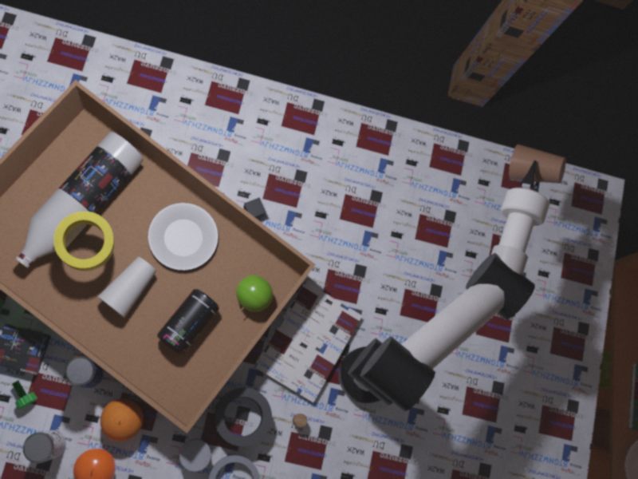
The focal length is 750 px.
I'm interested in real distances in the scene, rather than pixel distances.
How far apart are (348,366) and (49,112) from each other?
77.6cm

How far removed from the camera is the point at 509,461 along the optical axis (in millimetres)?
1575

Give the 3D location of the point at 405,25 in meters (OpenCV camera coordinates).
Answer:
(0.301, -0.745, 2.607)

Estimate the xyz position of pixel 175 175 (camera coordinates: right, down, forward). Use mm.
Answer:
(-300, -134, 1569)

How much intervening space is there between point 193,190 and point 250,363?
381mm

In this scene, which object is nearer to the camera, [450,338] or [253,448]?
[450,338]

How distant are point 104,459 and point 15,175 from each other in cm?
59.3

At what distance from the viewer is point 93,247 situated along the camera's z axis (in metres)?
1.533

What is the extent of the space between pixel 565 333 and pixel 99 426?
100.5cm

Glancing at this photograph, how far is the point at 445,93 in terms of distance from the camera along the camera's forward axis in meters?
2.573

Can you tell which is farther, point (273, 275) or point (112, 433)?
point (273, 275)

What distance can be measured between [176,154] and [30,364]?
518 millimetres

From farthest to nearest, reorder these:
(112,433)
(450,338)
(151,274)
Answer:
(151,274) → (112,433) → (450,338)

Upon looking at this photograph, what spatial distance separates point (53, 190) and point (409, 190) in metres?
0.760

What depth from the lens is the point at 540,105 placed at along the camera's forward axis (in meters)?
2.621

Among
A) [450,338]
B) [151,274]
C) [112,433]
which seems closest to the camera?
[450,338]

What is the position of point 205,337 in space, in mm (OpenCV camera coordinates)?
(-232, 199, 1529)

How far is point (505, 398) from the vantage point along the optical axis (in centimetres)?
160.3

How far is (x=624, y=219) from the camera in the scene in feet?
8.449

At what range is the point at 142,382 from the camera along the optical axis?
149.0cm

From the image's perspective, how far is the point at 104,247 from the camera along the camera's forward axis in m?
1.417

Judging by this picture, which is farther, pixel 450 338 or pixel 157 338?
pixel 157 338

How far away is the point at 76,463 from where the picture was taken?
4.557 feet
